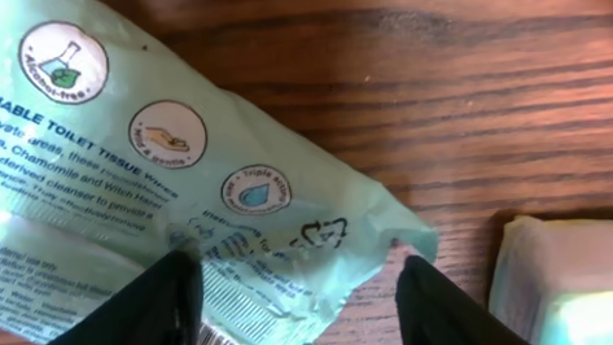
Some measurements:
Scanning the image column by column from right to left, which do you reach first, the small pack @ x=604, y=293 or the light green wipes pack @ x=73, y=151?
The small pack.
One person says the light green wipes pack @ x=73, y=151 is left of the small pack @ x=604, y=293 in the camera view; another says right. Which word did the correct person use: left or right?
Left.
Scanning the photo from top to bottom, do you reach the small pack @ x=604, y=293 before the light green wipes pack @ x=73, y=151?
No.
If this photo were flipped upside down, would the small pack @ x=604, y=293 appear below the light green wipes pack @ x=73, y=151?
No.
